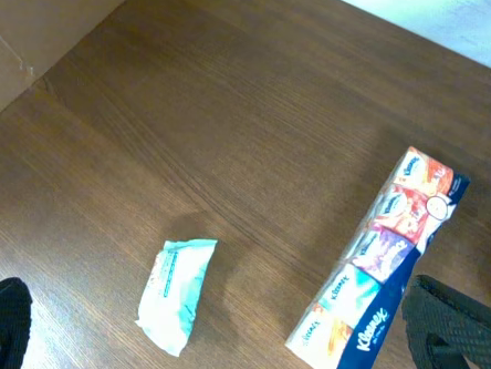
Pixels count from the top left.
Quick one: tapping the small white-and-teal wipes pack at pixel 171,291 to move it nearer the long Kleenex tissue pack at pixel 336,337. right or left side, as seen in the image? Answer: left
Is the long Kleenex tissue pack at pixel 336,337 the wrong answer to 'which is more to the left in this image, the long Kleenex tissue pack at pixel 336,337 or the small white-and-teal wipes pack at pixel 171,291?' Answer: yes
